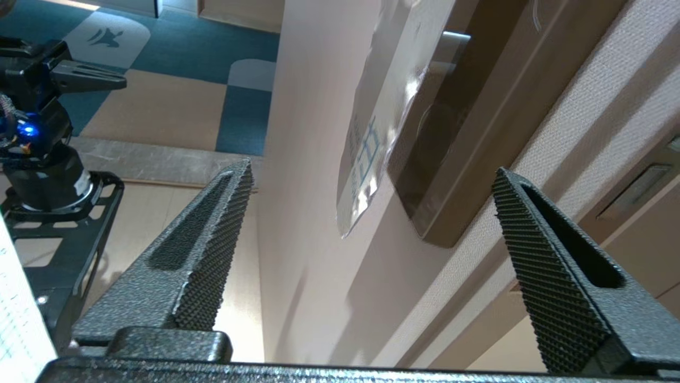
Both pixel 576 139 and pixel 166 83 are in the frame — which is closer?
pixel 576 139

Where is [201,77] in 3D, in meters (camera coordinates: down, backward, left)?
(-0.685, -2.059, 0.844)

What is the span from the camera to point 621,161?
12.5cm

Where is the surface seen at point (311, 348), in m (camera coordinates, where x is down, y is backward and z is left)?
(0.211, -0.456, 0.040)

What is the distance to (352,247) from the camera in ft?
1.076

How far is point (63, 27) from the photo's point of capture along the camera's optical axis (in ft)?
7.055

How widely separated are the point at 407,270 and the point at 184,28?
2925 millimetres

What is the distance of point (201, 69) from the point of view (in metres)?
2.137

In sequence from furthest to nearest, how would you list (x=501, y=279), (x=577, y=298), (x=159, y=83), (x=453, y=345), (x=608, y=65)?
1. (x=159, y=83)
2. (x=453, y=345)
3. (x=501, y=279)
4. (x=608, y=65)
5. (x=577, y=298)

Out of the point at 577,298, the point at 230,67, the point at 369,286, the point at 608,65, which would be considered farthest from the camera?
the point at 230,67

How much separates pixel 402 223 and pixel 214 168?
1317 millimetres

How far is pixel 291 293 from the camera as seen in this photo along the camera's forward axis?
60.8cm

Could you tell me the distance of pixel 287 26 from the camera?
0.868m

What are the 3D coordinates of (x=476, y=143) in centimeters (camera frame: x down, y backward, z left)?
(-2.2, -15.5, -6.2)

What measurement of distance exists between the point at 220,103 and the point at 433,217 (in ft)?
6.280

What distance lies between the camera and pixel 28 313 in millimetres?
338

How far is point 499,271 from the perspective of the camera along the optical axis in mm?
171

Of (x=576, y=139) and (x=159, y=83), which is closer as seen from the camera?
(x=576, y=139)

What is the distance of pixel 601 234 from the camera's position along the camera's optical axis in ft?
0.500

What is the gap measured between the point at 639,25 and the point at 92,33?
112.19 inches

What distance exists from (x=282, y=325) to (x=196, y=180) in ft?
2.903

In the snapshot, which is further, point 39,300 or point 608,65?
point 39,300

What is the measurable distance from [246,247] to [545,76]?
45.51 inches
